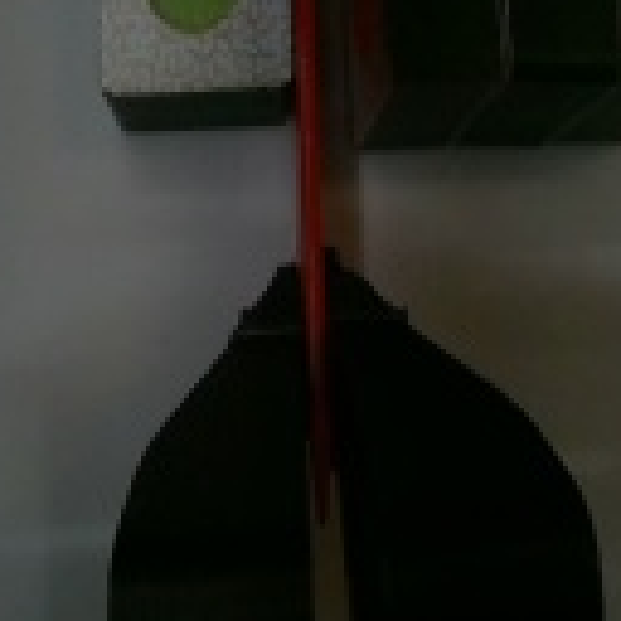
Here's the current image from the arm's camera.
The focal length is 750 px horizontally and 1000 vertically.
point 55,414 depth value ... 14.4 cm
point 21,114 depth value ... 14.5 cm
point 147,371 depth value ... 14.6 cm
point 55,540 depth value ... 14.4 cm
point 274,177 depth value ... 15.0 cm
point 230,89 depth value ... 12.9 cm
